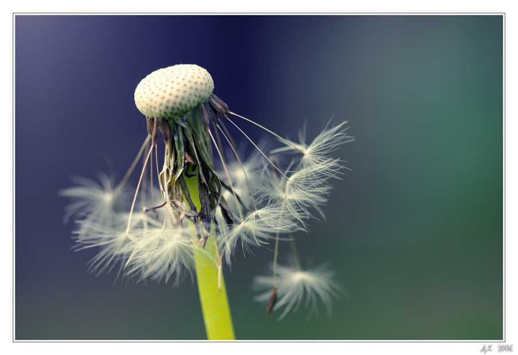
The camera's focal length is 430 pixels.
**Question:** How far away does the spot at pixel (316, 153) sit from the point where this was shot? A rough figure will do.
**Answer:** In this image, the depth of the spot at pixel (316, 153) is roughly 7 centimeters.

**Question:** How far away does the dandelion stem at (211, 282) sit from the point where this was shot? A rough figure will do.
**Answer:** In this image, the depth of the dandelion stem at (211, 282) is roughly 6 centimeters.

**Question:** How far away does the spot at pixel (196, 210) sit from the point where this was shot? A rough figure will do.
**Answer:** In this image, the depth of the spot at pixel (196, 210) is roughly 6 centimeters.

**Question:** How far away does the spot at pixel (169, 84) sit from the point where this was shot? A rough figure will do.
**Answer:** In this image, the depth of the spot at pixel (169, 84) is roughly 6 centimeters.

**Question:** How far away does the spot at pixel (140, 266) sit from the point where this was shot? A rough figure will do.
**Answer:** In this image, the depth of the spot at pixel (140, 266) is roughly 7 centimeters.

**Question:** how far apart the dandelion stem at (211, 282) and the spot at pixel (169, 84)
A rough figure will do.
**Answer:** The actual distance between the dandelion stem at (211, 282) and the spot at pixel (169, 84) is close to 3 centimeters.

